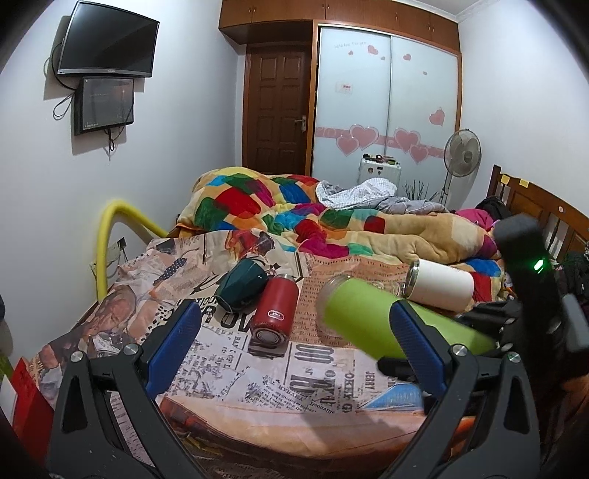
Of the spot at pixel (332, 175) and the spot at pixel (101, 259), the camera is farther from the spot at pixel (332, 175).
From the lens, the spot at pixel (349, 362) is about 0.3 m away.
From where the picture was taken, the spot at pixel (303, 115) is about 2.5 m away.
